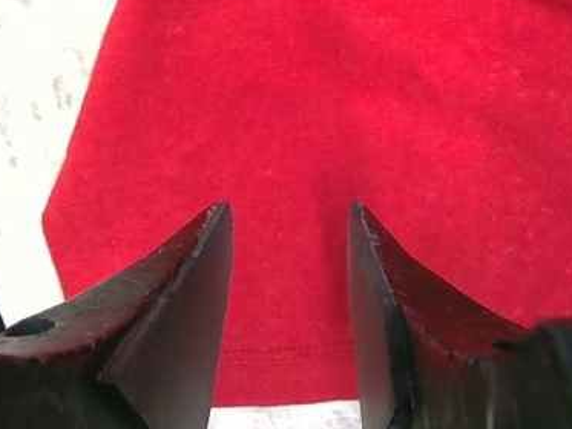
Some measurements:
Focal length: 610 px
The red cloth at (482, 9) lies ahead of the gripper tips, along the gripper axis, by 7.8 centimeters.
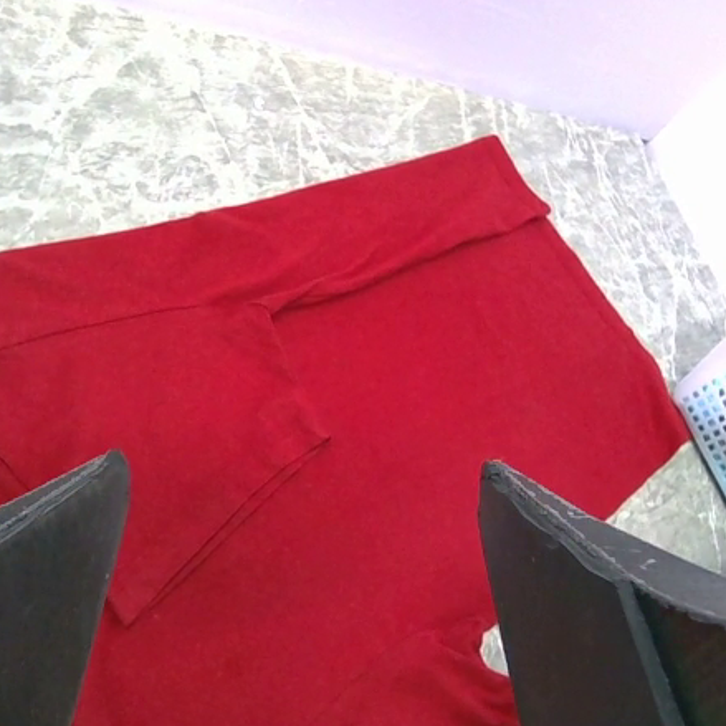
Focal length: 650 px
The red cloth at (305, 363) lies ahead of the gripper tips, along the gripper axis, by 24.6 centimeters.
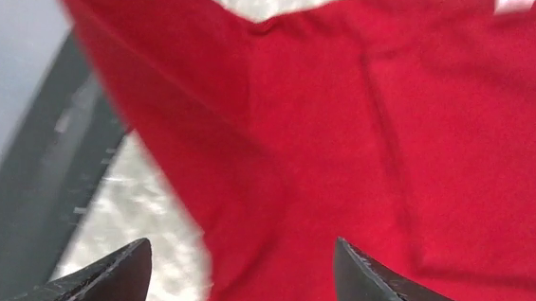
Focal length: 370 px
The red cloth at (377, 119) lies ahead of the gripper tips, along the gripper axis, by 16.3 centimeters.
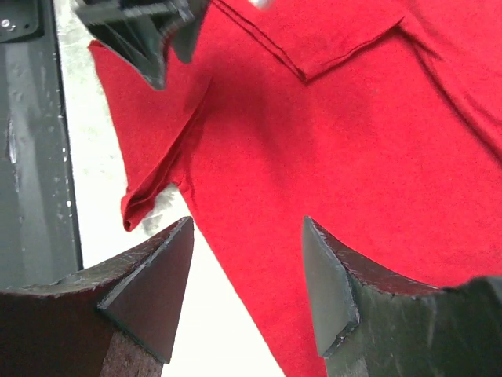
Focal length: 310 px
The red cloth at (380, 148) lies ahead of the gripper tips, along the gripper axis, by 13.9 centimeters.
